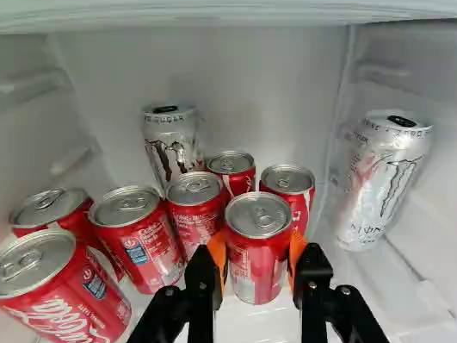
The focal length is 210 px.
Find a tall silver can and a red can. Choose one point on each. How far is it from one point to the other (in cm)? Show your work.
Tall silver can: at (388, 144), depth ≈ 17.4 cm
Red can: at (130, 219), depth ≈ 16.2 cm
Gap in the image plane ≈ 22.2 cm
Depth gap = 17.4 − 16.2 = 1.2 cm
Distance = √(gap in the image plane² + depth gap²) = √(22.2² + 1.2²) = 22.2 cm
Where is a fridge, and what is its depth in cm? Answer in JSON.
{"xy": [279, 68], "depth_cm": 28.8}
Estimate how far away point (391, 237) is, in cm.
26.4
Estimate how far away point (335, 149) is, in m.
0.355
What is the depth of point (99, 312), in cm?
15.5
